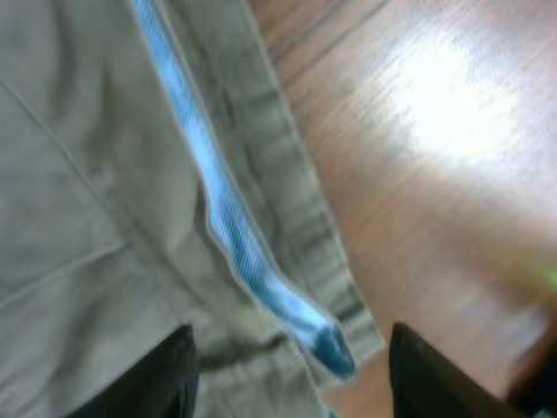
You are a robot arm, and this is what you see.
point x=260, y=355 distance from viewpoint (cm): 19.3
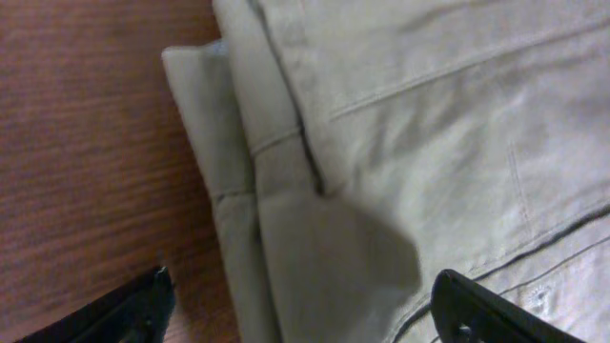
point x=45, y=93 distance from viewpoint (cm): 9.0
